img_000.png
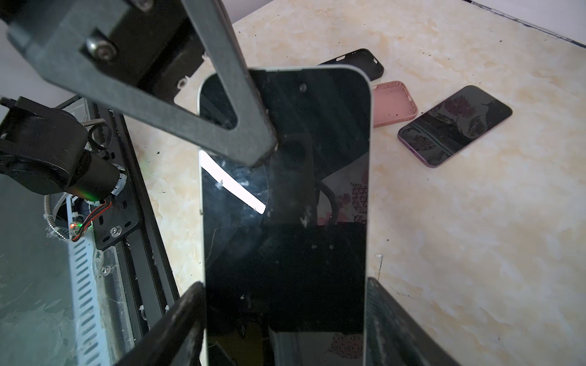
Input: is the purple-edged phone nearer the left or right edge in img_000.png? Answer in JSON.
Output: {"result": "right"}
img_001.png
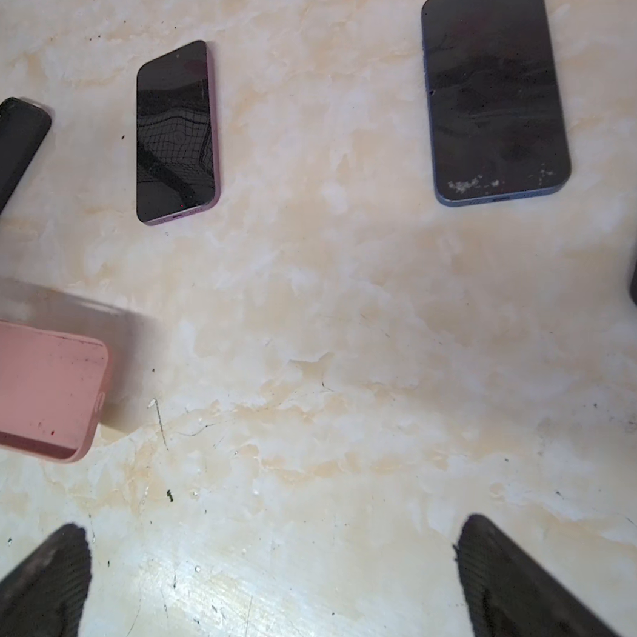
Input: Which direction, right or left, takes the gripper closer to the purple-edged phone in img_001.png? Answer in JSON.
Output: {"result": "left"}
